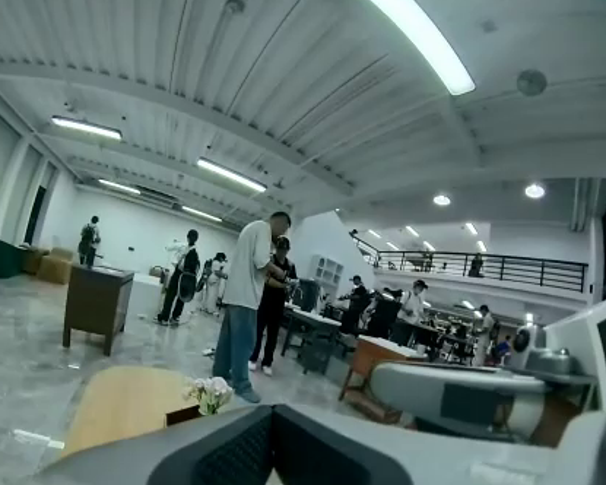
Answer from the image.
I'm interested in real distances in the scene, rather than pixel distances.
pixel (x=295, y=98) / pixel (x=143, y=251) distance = 14 feet.
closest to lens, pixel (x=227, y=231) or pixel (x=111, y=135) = Pixel (x=111, y=135).
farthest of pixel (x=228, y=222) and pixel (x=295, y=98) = Pixel (x=228, y=222).
